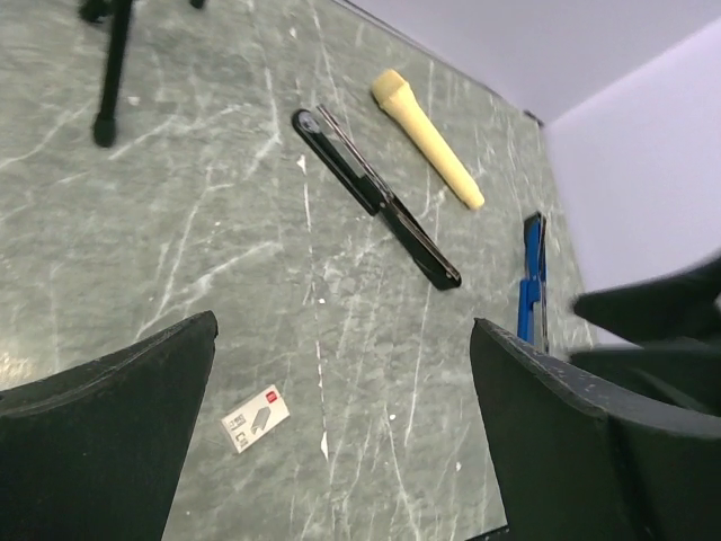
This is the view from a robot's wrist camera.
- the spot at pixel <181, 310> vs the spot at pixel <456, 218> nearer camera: The spot at pixel <181, 310>.
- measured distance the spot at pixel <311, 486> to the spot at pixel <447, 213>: 40.8cm.
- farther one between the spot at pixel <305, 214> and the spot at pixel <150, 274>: The spot at pixel <305, 214>.
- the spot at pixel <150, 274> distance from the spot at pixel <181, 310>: 3.9cm.
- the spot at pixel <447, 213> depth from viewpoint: 63.7cm.
